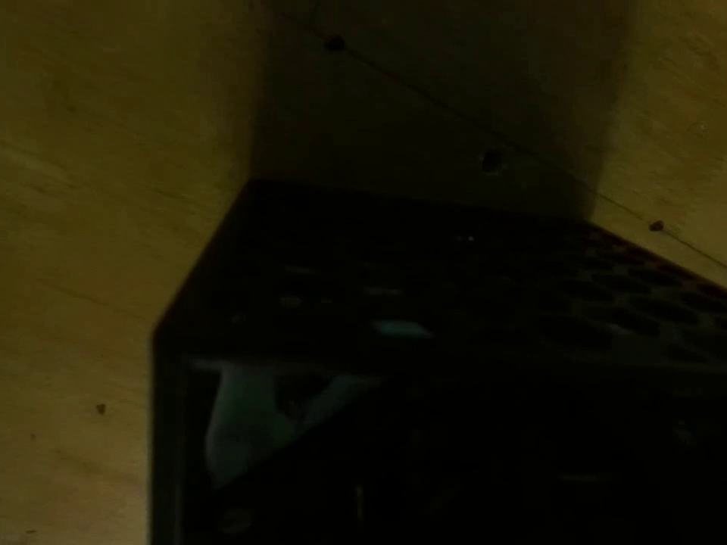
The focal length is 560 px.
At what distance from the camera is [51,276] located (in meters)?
0.209

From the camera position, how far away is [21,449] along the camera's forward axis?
0.754ft

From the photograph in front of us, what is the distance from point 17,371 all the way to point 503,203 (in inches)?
7.68

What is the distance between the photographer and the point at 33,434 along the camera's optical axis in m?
0.228

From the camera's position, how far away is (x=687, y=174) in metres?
0.216

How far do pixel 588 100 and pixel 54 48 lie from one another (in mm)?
183

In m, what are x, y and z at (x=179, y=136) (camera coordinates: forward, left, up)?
(0.197, 0.063, 0.047)

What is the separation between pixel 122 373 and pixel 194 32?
12.9 cm

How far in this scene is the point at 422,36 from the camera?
0.628 feet

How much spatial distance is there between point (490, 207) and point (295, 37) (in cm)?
9.3

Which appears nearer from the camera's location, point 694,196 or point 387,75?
point 387,75

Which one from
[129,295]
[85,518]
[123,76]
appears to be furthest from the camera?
[85,518]

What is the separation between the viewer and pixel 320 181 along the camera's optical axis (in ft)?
0.674

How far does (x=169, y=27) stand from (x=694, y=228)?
21.5 centimetres

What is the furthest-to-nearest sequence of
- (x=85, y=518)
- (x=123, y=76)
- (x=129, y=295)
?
(x=85, y=518)
(x=129, y=295)
(x=123, y=76)

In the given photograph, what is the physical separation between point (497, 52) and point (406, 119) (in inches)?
1.56

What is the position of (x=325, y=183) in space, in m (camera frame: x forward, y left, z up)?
(0.206, 0.014, 0.033)

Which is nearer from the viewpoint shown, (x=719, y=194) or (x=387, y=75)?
(x=387, y=75)

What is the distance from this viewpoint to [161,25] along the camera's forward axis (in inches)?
7.28

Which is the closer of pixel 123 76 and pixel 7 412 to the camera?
pixel 123 76

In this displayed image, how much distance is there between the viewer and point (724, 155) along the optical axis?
0.704ft

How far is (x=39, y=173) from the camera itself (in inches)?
7.76

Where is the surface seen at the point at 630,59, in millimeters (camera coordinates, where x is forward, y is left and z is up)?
(199, -99, 79)
